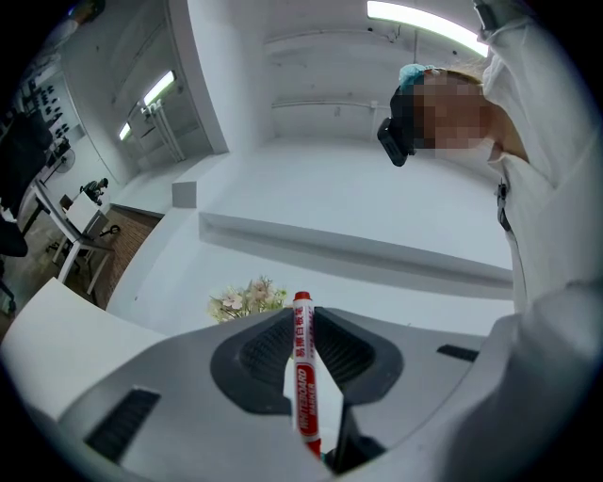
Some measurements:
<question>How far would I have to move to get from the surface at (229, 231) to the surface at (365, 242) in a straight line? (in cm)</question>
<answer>91.4 cm</answer>
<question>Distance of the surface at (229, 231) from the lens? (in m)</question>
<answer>0.987 m</answer>
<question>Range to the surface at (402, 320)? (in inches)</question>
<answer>20.5 in</answer>
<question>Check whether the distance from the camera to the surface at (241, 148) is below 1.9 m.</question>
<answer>yes</answer>
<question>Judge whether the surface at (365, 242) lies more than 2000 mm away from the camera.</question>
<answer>no</answer>
